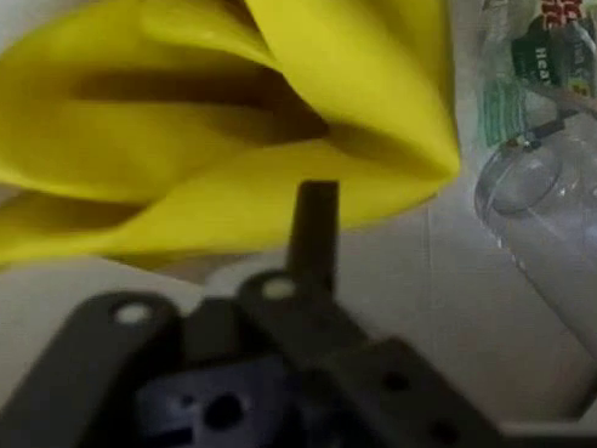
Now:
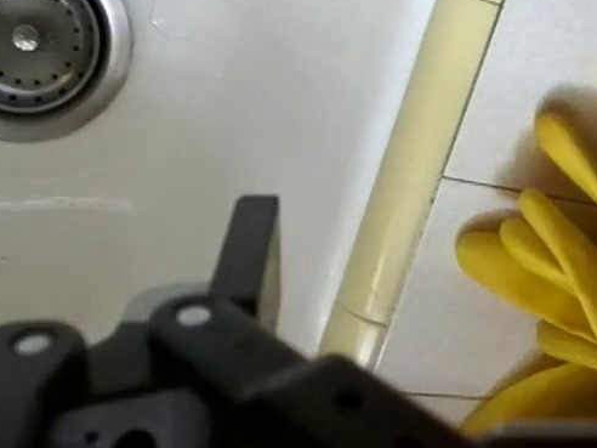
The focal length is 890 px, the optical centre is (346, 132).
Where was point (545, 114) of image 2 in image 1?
out of view
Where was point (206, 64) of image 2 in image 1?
out of view
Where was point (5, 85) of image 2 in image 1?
out of view
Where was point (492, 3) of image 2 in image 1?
out of view
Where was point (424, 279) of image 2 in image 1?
out of view
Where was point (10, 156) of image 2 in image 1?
out of view
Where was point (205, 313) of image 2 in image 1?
on the gripper
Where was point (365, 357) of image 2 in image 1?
out of view
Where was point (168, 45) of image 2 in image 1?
out of view
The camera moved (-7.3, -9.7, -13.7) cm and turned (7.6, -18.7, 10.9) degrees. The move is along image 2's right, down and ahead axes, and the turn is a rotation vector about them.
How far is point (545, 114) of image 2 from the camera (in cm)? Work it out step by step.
In image 1: out of view, so can't triangulate
Depth by eye ~ 38.6 cm
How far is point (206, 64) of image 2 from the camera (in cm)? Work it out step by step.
In image 1: out of view, so can't triangulate
Depth by eye ~ 51.0 cm
